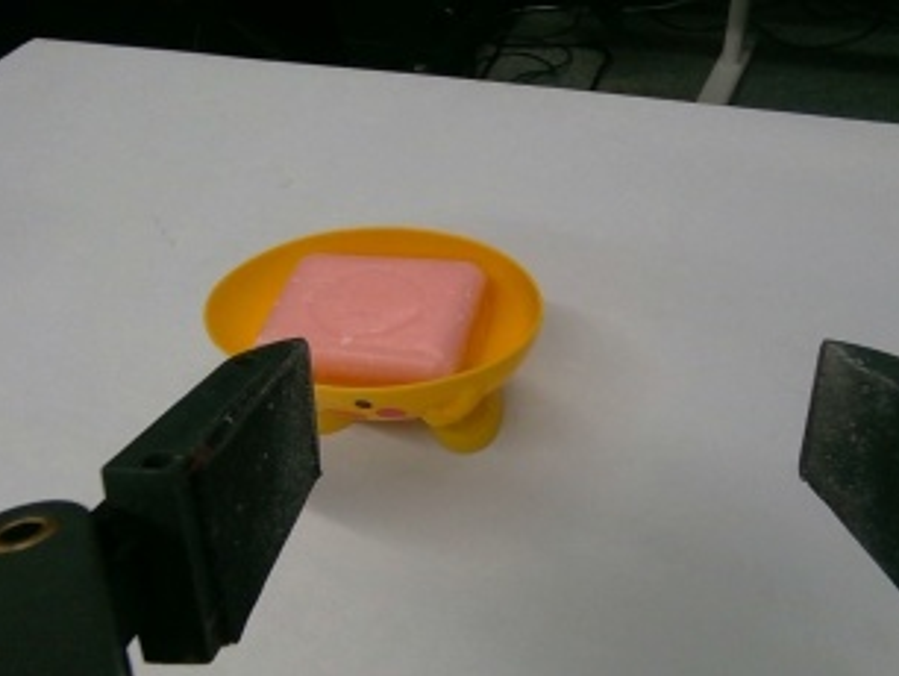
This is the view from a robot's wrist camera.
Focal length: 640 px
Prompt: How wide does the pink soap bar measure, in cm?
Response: 7.3 centimeters

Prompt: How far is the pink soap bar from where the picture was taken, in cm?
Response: 22.2 centimeters

